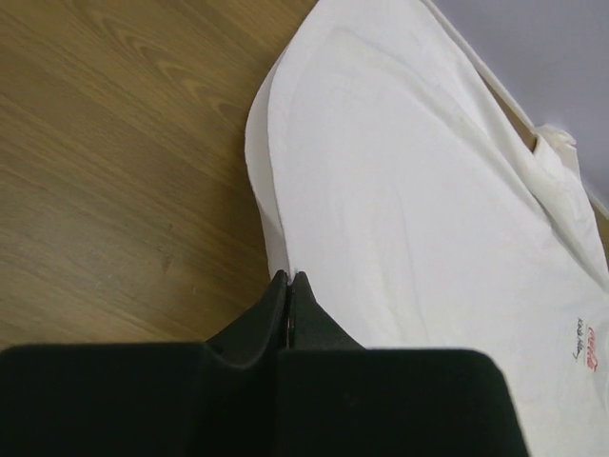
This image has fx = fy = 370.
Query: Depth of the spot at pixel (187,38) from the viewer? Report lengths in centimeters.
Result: Around 29.1 cm.
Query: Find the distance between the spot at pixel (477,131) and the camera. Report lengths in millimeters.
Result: Around 424 mm.
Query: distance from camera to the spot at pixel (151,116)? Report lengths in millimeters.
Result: Around 263 mm.
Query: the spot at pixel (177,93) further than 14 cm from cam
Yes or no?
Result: Yes.
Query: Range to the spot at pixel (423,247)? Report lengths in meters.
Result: Around 0.352 m.
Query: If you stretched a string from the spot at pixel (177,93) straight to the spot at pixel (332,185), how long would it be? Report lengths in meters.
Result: Around 0.137 m.
